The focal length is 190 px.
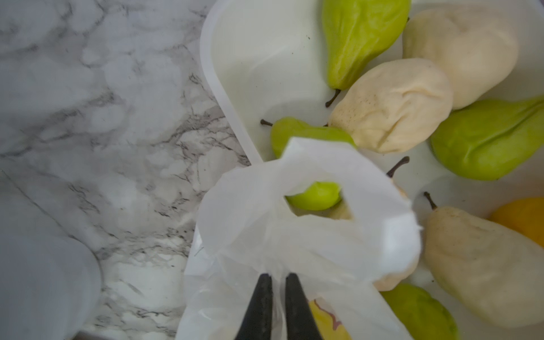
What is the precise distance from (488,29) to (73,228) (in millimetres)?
398

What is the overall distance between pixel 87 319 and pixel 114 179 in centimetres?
12.9

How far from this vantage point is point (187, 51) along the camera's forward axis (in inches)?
8.14

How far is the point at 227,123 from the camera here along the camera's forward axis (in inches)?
7.99

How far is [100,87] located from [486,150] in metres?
0.365

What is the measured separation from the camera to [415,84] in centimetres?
13.0

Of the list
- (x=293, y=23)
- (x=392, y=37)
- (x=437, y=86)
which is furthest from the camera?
(x=293, y=23)

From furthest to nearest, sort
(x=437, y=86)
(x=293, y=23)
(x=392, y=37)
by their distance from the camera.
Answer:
(x=293, y=23)
(x=392, y=37)
(x=437, y=86)

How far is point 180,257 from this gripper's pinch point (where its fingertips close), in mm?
140

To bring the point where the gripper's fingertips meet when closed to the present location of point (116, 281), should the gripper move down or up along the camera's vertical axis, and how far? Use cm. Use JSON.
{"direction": "down", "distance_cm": 5.1}

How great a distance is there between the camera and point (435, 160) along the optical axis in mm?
206

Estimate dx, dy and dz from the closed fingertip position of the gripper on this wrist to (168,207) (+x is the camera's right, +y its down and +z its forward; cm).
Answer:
(-10.9, -1.8, 10.1)

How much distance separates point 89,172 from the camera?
7.71 inches

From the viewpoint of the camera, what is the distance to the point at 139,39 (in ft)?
0.677

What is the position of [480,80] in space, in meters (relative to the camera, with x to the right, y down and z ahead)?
(0.166, -0.070, 0.153)

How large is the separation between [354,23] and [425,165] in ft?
0.500

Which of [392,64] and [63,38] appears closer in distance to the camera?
[392,64]

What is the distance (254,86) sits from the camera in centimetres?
20.5

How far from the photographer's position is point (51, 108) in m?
0.199

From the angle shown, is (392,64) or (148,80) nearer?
(392,64)

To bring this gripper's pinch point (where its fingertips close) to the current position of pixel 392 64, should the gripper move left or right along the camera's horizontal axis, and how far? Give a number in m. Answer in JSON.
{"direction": "right", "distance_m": 0.087}

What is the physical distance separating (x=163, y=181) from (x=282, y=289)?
0.550 feet

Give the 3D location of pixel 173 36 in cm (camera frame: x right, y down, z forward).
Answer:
(-11.0, -13.9, 20.8)

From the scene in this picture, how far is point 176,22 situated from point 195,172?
0.514 ft

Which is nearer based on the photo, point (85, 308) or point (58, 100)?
point (85, 308)

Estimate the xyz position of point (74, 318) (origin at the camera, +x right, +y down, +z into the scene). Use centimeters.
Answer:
(-17.4, 11.8, 16.5)

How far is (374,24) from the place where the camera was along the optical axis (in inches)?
5.83
